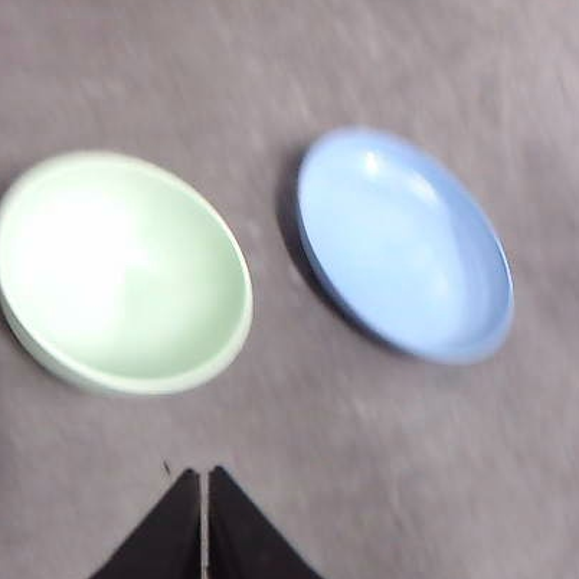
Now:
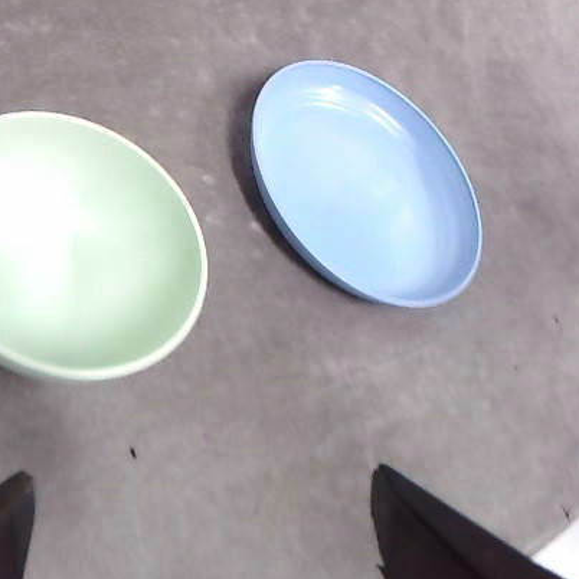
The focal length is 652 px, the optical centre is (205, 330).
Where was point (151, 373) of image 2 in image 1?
[189, 399]
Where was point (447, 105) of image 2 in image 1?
[482, 181]
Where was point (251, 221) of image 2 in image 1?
[292, 271]
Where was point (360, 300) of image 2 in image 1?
[393, 350]
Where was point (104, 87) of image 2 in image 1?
[163, 141]
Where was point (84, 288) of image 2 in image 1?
[133, 314]
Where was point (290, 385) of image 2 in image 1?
[319, 423]
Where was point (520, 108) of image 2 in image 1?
[554, 189]
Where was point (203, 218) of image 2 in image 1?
[250, 263]
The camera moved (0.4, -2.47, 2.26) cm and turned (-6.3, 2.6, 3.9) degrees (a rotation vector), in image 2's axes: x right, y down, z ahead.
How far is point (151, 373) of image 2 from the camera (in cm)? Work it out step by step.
Same point in image 1: (189, 399)
Lens distortion: small
With the camera's turn undone = (189, 399) rotated by (6.3, -2.6, -3.9) degrees = (162, 329)
Shift in y = 329 - 373 = -44 px
Pixels from centre = 329 - 330 = -1 px
Depth = (focal length × move down - pixels from centre × move ahead) / shift = (652 × (-2.47) - (-1) × 2.26) / (-44) = (-1610.44 - (-2.26)) / (-44) = -1608.18 / (-44) = 36.5 cm
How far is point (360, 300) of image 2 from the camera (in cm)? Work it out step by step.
Same point in image 1: (393, 350)
Lens distortion: small
With the camera's turn undone = (393, 350) rotated by (6.3, -2.6, -3.9) degrees = (360, 267)
Shift in y = 267 - 300 = -33 px
Pixels from centre = 267 - 330 = -63 px
Depth = (focal length × move down - pixels from centre × move ahead) / shift = (652 × (-2.47) - (-63) × 2.26) / (-33) = (-1610.44 - (-142.38)) / (-33) = -1468.06 / (-33) = 44.5 cm
